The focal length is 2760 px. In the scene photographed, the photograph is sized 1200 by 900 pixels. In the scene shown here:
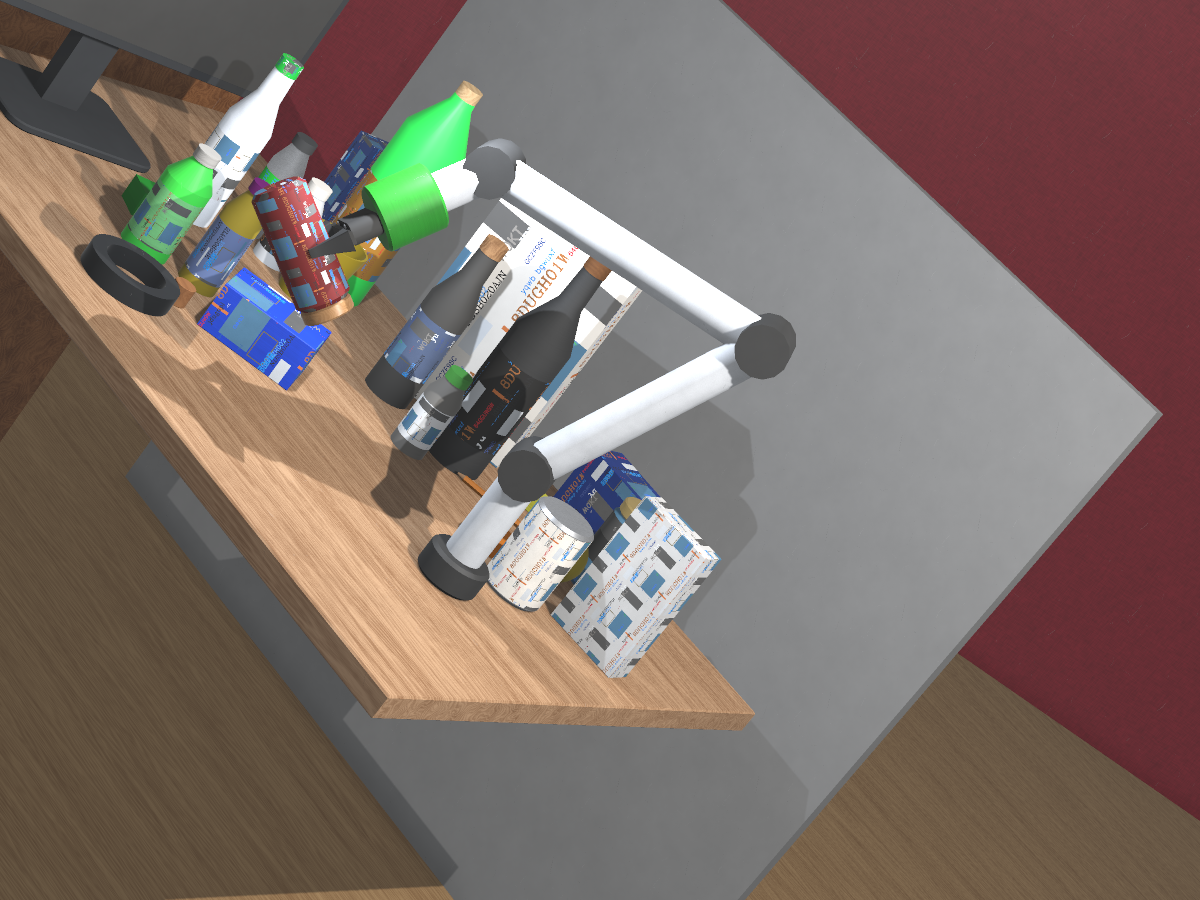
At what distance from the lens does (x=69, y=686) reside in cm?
360.7

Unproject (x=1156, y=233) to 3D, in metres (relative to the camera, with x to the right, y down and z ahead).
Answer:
(1.175, -0.457, 5.829)

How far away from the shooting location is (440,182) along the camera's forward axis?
289.1 cm

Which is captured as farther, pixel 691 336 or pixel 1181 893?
pixel 1181 893

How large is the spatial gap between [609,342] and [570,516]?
785 mm

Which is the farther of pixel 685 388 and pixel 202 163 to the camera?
pixel 202 163

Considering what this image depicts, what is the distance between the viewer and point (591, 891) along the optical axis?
3677 millimetres

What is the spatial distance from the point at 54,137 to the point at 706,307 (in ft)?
2.931

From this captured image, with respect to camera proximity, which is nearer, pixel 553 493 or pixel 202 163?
pixel 202 163

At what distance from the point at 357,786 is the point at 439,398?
93.4 centimetres

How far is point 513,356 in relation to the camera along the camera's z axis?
316.1cm

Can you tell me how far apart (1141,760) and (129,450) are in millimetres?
2869

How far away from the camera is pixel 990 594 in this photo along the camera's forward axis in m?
3.400

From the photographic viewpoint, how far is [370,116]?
577.2 cm

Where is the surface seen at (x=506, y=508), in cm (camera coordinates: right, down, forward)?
(-9.8, 6.1, 288.5)

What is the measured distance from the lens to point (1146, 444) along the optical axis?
236.16 inches

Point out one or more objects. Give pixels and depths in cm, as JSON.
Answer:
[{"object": "box", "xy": [635, 587], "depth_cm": 299.3}]

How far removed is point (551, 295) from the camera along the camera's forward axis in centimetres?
325.7
